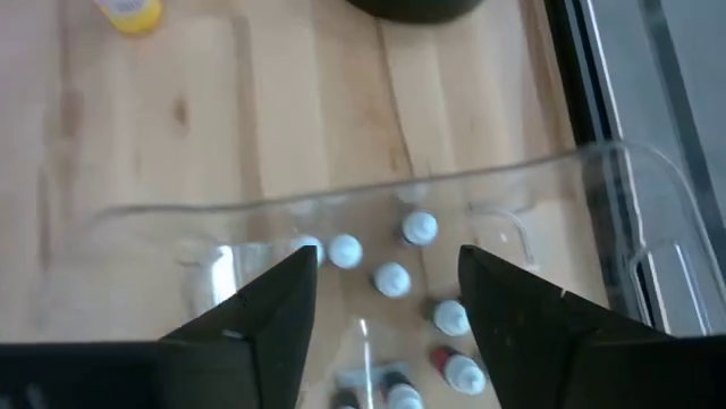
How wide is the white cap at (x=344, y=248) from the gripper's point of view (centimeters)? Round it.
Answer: Roughly 2cm.
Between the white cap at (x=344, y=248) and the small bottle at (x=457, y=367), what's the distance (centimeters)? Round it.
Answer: I'd say 9cm.
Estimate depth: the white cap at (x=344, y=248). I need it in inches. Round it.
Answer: I'd estimate 8in.
